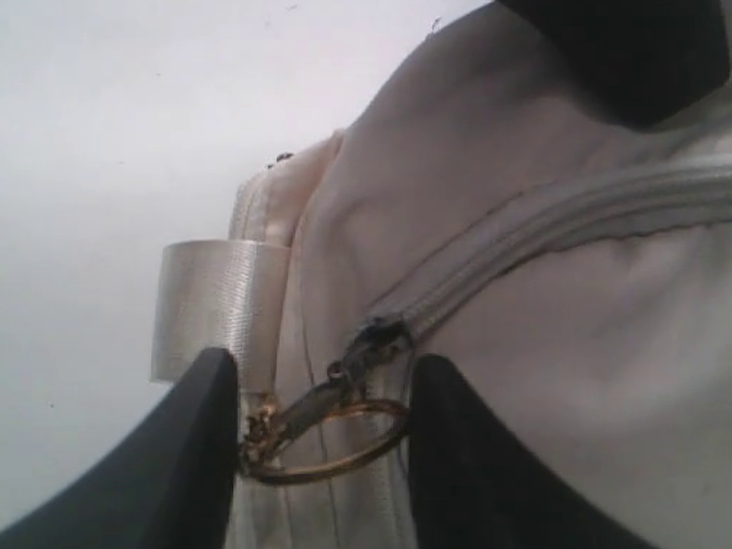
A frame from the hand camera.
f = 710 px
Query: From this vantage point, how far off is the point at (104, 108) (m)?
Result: 0.340 metres
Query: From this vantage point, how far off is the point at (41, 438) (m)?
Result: 0.309 metres
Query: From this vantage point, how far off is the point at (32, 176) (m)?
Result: 0.334 metres
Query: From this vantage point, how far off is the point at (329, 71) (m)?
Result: 0.341 metres
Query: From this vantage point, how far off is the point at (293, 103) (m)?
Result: 0.338 metres
